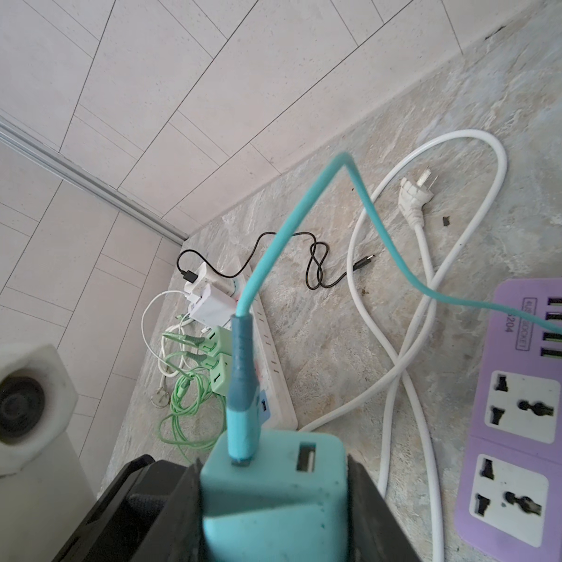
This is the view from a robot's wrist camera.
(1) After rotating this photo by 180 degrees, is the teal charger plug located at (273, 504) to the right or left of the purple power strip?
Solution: right
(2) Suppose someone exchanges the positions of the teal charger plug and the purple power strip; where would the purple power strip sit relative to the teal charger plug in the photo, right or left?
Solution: left
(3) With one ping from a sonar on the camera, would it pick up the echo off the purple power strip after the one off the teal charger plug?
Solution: yes
